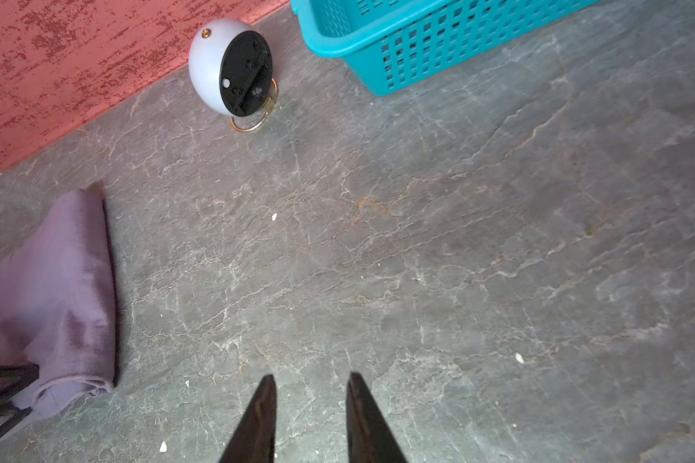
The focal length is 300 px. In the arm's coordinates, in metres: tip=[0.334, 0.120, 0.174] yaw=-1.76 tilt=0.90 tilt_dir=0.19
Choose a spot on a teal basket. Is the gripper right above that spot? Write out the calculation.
Teal basket: pixel (415, 60)
Going straight down, the gripper lands at: (394, 364)
Error right in the picture ≈ 0.045 m
Error up in the picture ≈ 0.228 m
Picture right, in the arm's axes = (cos(yaw), sin(yaw)) = (cos(-1.76), sin(-1.76)) = (-0.188, -0.982)
Picture up, in the arm's axes = (-sin(yaw), cos(yaw)) = (0.982, -0.188)
Move = error right × picture right + error up × picture up = 0.045 × (-0.188, -0.982) + 0.228 × (0.982, -0.188) = (0.215, -0.087) m
Target = tip + move = (0.334, 0.120) + (0.215, -0.087) = (0.549, 0.033) m
Length of the move = √(0.215² + (-0.087)²) = 0.232 m
Lined up (within 0.02 m)? 0.232 ≥ 0.02, so no
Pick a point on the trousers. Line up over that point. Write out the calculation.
Trousers: pixel (65, 278)
Going straight down, the gripper lands at: (394, 364)
Error right in the picture ≈ -0.418 m
Error up in the picture ≈ 0.085 m
Picture right, in the arm's axes = (cos(yaw), sin(yaw)) = (cos(-1.76), sin(-1.76)) = (-0.188, -0.982)
Picture up, in the arm's axes = (-sin(yaw), cos(yaw)) = (0.982, -0.188)
Move = error right × picture right + error up × picture up = -0.418 × (-0.188, -0.982) + 0.085 × (0.982, -0.188) = (0.162, 0.394) m
Target = tip + move = (0.334, 0.120) + (0.162, 0.394) = (0.496, 0.514) m
Length of the move = √(0.162² + 0.394²) = 0.426 m
Lined up before the move (within 0.02 m)? 0.426 ≥ 0.02, so no
